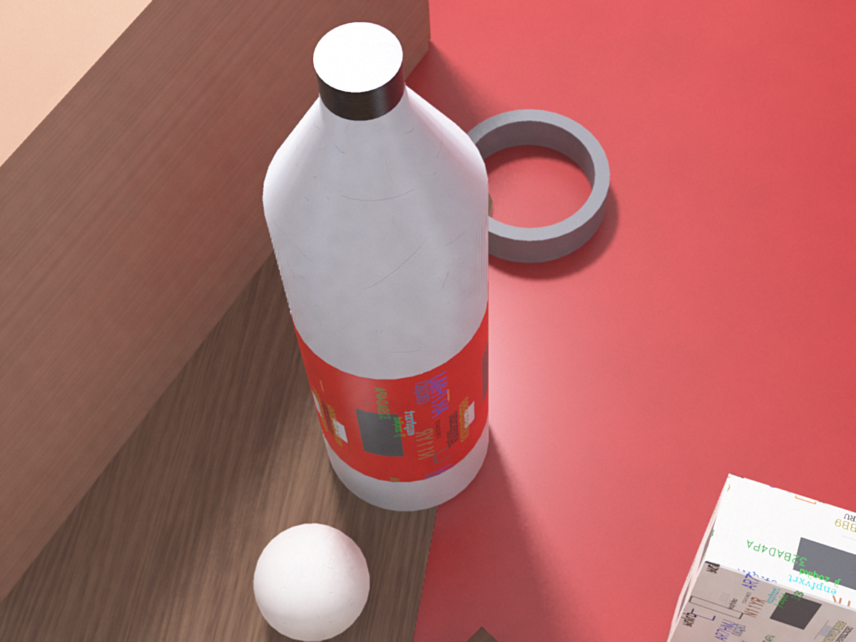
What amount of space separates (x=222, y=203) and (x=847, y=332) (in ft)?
1.15

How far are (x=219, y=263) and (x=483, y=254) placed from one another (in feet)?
0.78

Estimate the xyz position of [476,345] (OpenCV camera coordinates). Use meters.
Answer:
(0.021, 0.011, 0.586)

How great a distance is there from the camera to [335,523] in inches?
27.56

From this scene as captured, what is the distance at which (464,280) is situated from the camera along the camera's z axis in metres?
0.53

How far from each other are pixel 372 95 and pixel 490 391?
315 millimetres

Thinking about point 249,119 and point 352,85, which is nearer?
point 352,85

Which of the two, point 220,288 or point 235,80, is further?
point 220,288

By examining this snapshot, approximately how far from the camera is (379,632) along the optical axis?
2.201ft

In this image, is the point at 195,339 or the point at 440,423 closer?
the point at 440,423

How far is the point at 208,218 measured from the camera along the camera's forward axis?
0.69m

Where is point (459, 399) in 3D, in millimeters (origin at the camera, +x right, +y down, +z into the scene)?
(14, 36, 609)

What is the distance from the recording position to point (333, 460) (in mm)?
696

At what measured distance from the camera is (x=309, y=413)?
0.73 meters

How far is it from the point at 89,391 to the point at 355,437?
0.14 metres

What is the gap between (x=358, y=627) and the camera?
673 millimetres

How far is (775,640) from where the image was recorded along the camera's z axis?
1.851ft
